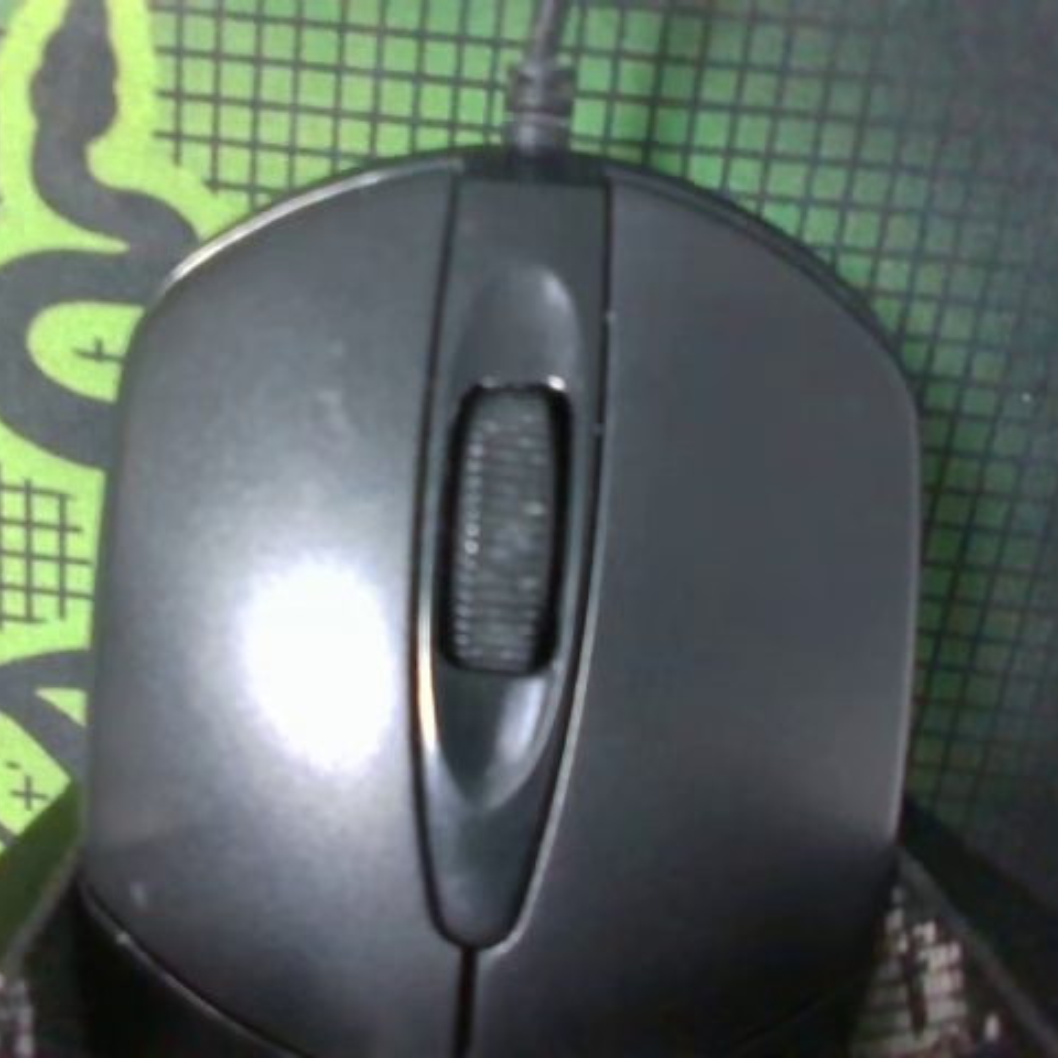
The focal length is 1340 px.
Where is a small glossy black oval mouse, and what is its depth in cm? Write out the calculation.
Position in the image: (508, 567)
Edge pixels: (99, 591), (911, 634)
Size in pixels = sqrt((911 - 99)^2 + (634 - 591)^2) = 813 px
Real size: about 5.6 cm
Distance from the camera = focal length * real size / size in pixels = 1340 * 5.6 / 813 = 9.2 cm
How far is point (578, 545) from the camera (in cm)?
8.8
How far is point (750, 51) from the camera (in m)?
0.121
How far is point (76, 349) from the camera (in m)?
0.135
